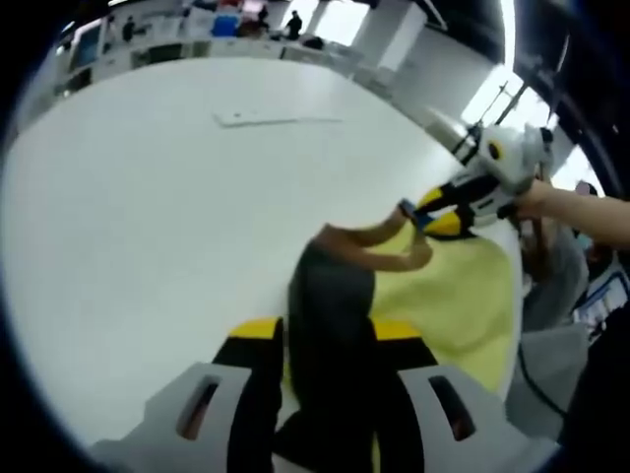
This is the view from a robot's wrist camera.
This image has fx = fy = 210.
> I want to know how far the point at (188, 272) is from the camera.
5.0in
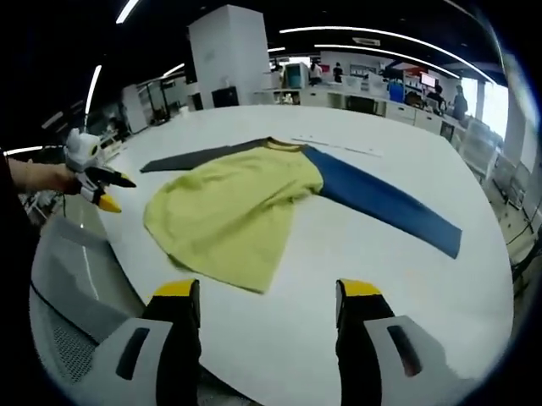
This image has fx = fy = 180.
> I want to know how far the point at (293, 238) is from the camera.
10.1in
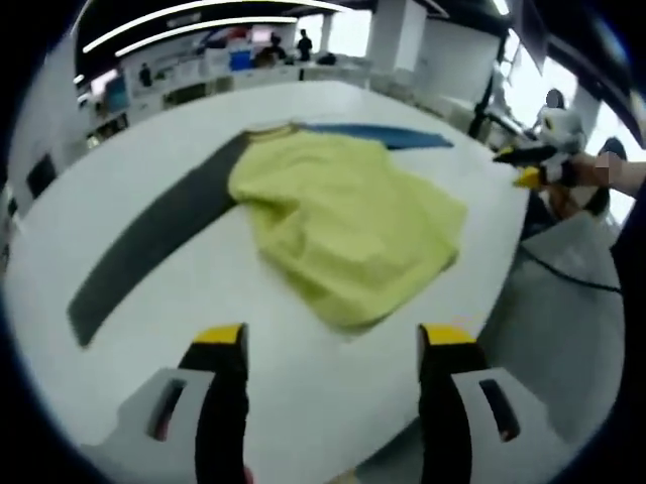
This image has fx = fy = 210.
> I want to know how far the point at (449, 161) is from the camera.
17.6in
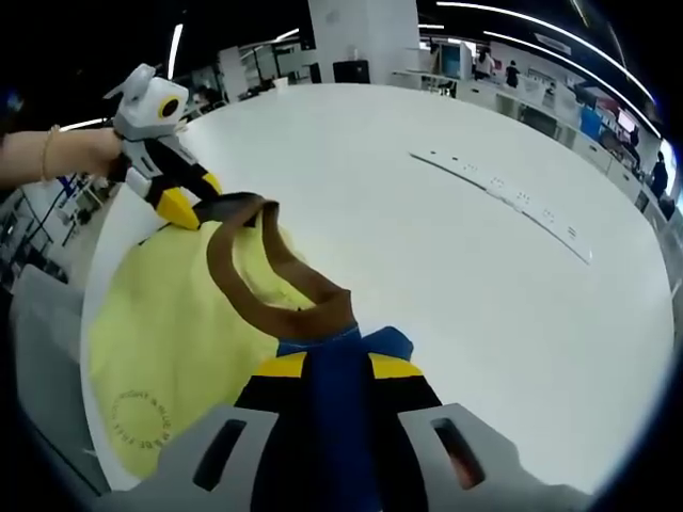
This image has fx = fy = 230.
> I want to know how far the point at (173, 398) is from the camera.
4.3in
